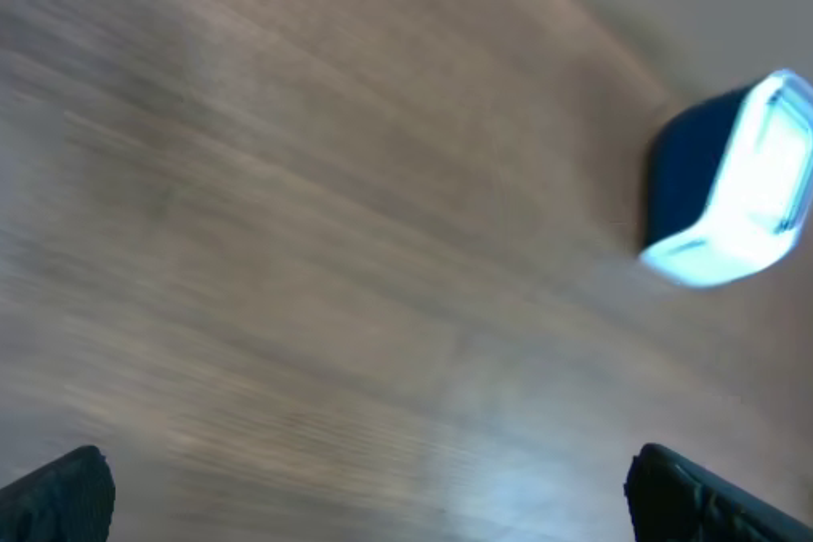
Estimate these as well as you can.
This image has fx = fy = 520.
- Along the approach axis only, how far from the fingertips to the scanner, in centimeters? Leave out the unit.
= 26.1
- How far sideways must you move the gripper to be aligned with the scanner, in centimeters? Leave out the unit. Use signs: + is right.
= 23.9
